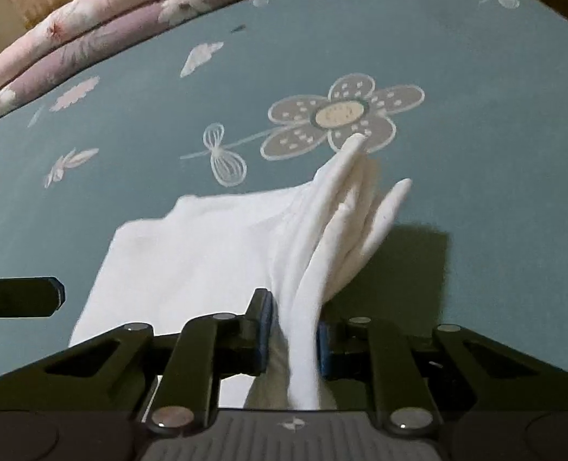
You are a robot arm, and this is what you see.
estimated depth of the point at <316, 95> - 40.9 cm
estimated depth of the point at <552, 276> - 18.6 cm
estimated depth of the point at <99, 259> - 34.7 cm
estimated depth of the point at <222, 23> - 76.1 cm
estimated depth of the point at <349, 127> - 34.6 cm
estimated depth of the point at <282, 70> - 48.5 cm
